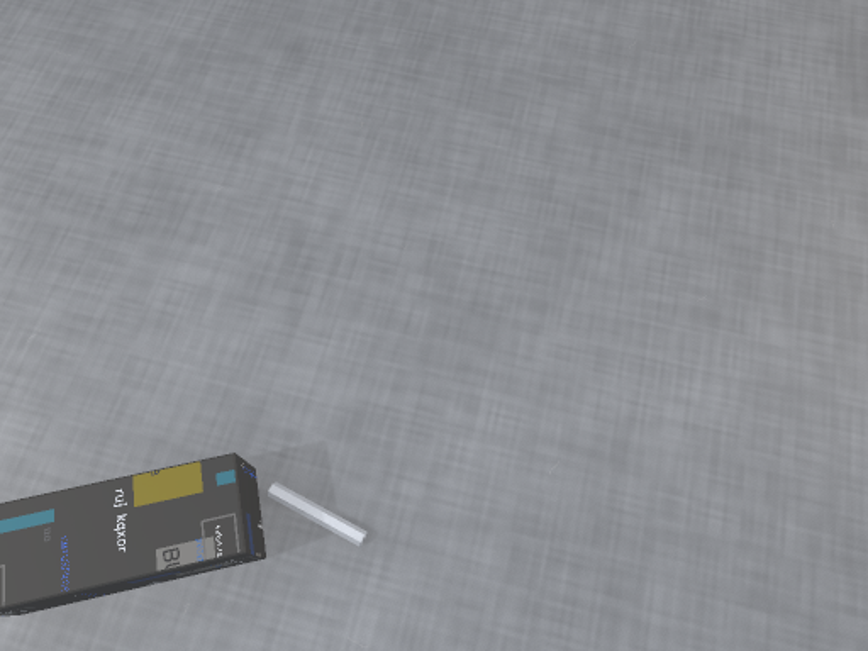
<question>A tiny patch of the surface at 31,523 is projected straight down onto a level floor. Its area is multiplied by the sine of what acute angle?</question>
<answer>90 degrees</answer>
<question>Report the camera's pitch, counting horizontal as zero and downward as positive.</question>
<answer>68 degrees</answer>
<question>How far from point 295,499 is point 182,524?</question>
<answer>0.05 metres</answer>
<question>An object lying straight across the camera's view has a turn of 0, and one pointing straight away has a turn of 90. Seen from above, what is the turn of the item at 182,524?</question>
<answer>13 degrees</answer>
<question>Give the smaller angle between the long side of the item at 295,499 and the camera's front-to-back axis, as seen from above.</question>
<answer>63 degrees</answer>
